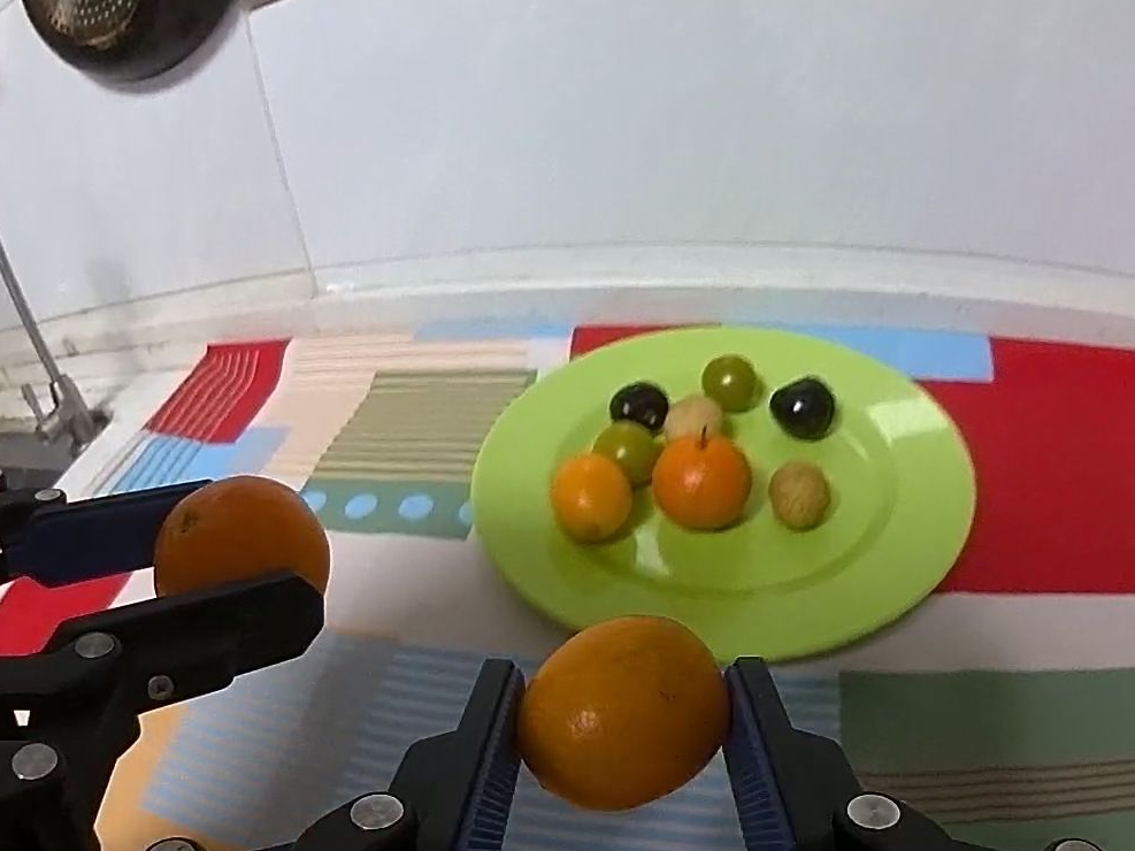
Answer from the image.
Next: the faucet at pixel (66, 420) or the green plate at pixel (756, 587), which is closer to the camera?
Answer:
The nearer one is the green plate.
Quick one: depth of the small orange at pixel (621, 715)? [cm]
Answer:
9.6 centimetres from the camera.
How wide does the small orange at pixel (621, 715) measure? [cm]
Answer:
Roughly 3.2 centimetres.
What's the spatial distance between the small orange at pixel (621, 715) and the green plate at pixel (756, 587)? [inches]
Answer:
approx 6.8 inches
